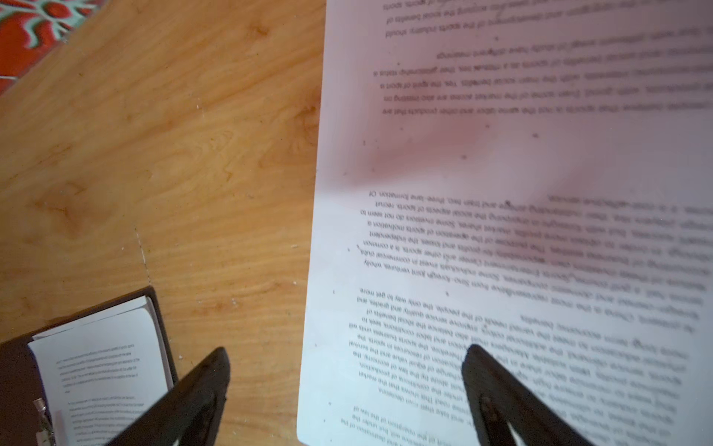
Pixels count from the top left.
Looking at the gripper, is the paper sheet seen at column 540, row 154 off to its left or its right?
Right
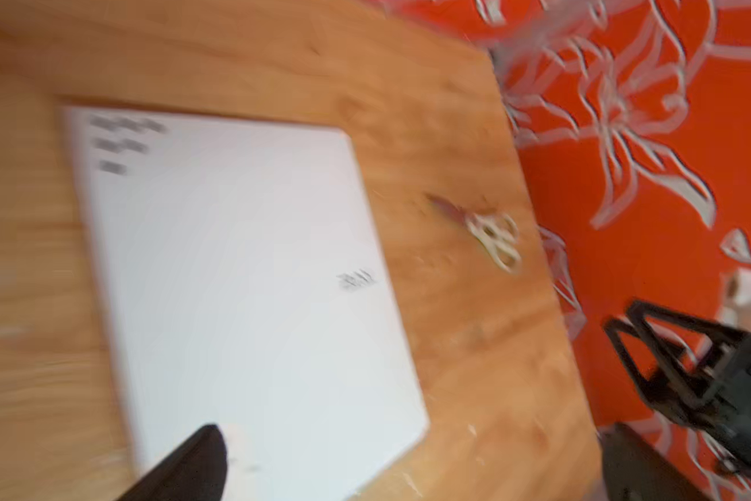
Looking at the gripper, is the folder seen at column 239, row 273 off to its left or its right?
Left
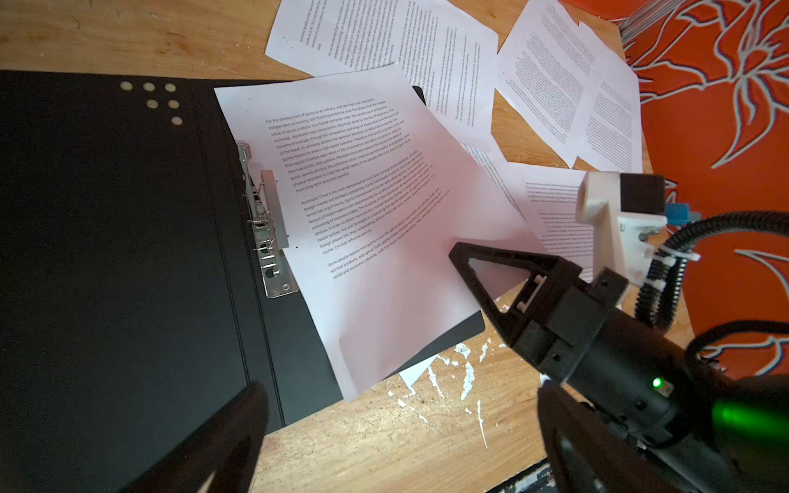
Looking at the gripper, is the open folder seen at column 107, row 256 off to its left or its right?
Left
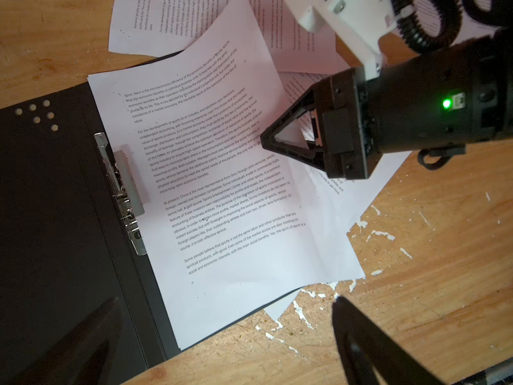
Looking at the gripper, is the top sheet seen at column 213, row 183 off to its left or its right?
Left
